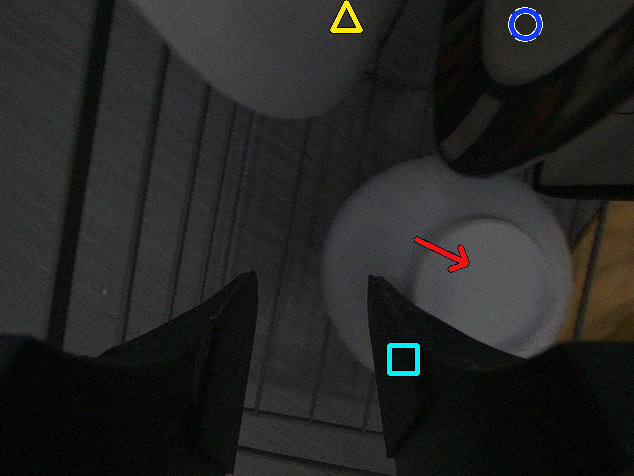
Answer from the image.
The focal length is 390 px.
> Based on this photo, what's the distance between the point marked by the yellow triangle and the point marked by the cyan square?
about 12.0 centimetres
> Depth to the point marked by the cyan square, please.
about 8.6 centimetres
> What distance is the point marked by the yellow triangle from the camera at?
about 13.9 centimetres
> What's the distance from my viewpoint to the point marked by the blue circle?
about 14.1 centimetres
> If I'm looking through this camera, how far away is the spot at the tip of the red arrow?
about 14.4 centimetres
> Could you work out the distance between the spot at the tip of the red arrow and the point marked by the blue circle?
about 9.1 centimetres
